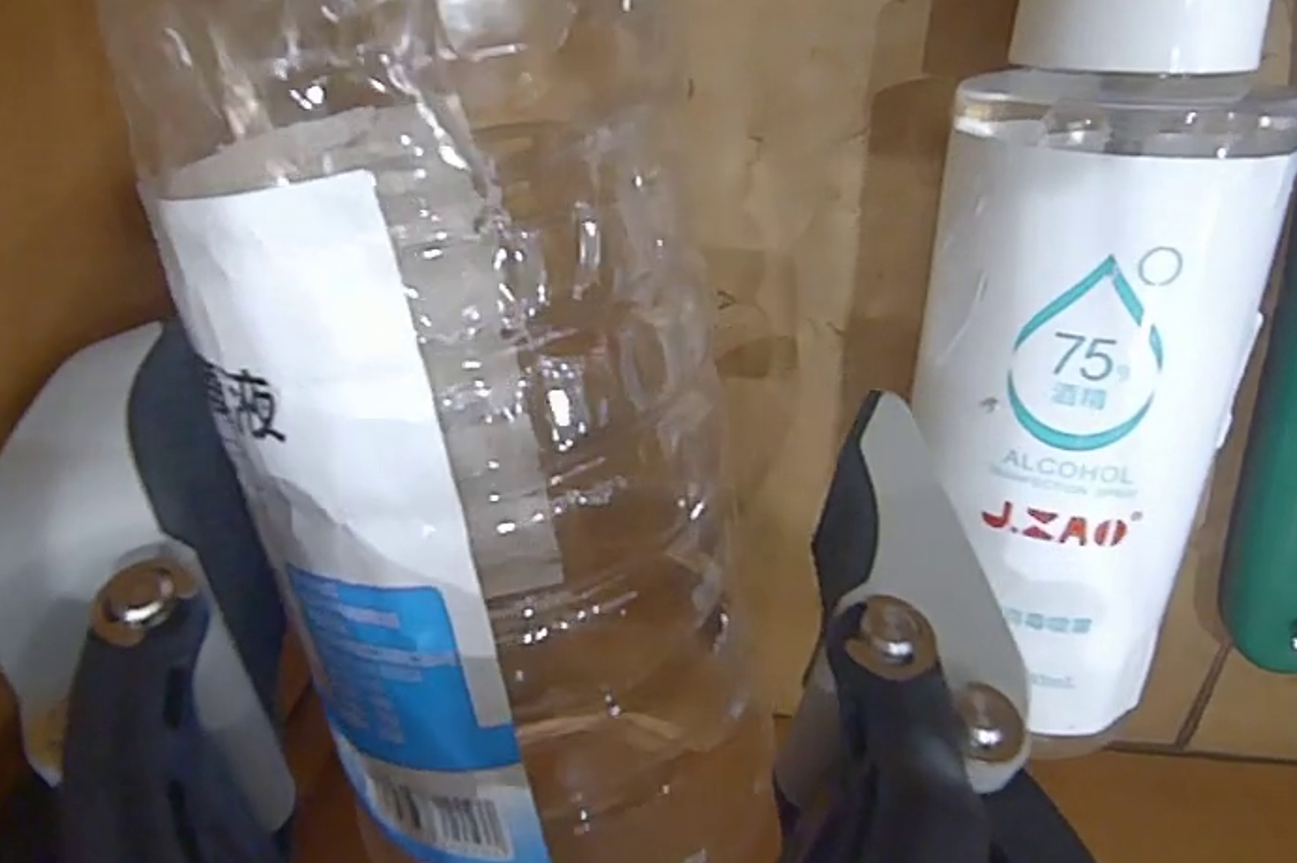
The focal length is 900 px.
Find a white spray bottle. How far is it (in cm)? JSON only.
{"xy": [1121, 171], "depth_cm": 11.2}
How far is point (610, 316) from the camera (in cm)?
9.4
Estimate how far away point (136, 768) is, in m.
0.07
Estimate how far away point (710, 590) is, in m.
0.11
